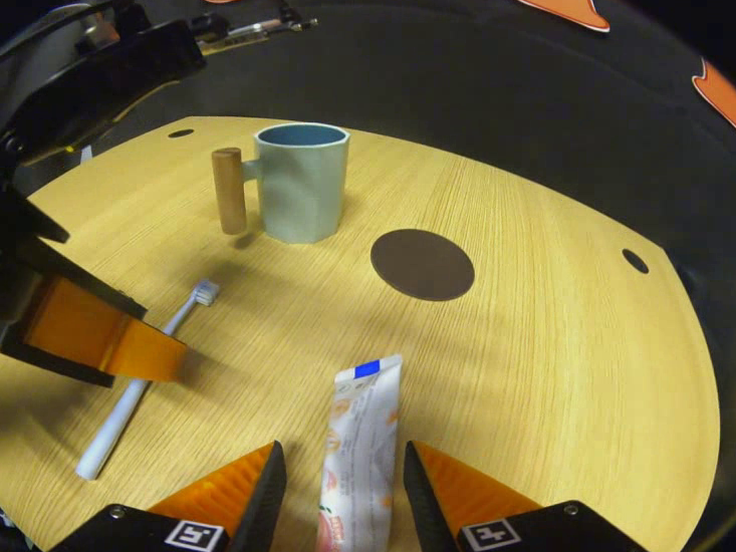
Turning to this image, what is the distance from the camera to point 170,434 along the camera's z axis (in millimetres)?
134

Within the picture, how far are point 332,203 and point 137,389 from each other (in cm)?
21.3

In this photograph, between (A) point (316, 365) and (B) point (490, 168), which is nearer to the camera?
(A) point (316, 365)

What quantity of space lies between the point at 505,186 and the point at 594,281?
0.686 feet

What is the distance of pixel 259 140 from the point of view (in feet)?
0.695

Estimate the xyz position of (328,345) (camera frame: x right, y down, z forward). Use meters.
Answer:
(-0.025, 0.050, 0.197)

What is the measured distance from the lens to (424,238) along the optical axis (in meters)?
0.296

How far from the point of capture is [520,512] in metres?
0.067

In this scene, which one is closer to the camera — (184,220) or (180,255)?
(180,255)

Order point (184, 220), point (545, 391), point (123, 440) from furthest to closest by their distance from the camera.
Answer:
point (184, 220), point (545, 391), point (123, 440)

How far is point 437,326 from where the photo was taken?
221 mm

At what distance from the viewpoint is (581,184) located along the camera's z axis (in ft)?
1.376

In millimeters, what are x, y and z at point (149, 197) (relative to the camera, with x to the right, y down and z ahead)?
(-258, -118, 309)

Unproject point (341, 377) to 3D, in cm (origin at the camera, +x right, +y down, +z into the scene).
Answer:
(-1.5, 6.7, 17.6)

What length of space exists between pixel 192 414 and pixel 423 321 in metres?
0.168

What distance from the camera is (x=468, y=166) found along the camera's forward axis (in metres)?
0.460

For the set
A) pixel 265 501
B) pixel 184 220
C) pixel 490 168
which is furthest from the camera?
pixel 490 168

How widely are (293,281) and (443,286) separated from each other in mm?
117

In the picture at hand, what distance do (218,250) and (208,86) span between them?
1.822 ft

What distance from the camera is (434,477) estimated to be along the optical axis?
0.328ft

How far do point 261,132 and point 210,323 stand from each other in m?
0.171

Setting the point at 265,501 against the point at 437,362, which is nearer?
the point at 265,501

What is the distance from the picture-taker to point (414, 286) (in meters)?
0.247
